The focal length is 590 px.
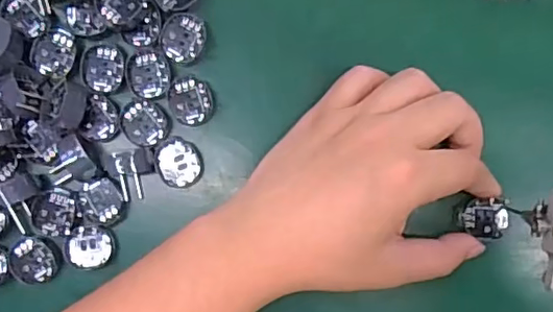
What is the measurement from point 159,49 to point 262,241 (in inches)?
5.08

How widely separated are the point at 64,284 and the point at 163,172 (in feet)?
0.287

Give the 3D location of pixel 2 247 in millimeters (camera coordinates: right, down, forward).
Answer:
(-160, 54, 336)

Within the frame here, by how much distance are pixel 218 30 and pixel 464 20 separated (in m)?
0.143

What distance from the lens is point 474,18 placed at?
13.92 inches

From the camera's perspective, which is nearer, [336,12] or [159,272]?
[159,272]

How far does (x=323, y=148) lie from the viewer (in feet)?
0.999

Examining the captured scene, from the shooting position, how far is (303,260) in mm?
290

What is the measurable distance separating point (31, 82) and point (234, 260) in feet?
0.519

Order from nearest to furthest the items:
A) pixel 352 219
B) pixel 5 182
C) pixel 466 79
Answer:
1. pixel 352 219
2. pixel 5 182
3. pixel 466 79

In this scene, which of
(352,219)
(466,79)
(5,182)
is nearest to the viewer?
(352,219)

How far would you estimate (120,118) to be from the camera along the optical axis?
338 millimetres

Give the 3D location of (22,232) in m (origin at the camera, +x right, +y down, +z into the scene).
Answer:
(-0.148, 0.044, 0.335)

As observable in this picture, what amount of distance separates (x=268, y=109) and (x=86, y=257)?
13.7 cm

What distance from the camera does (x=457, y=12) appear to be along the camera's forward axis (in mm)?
352

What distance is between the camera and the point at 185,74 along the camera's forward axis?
34.2 centimetres

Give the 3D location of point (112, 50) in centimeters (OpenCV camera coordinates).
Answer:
(-9.6, -6.1, 34.3)

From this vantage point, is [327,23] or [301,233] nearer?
[301,233]

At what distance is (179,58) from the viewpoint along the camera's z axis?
0.340 meters

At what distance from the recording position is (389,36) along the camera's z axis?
1.150ft

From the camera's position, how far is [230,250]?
29.1 centimetres

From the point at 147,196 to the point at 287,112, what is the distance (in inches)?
3.79

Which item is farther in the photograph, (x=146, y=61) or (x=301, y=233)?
(x=146, y=61)
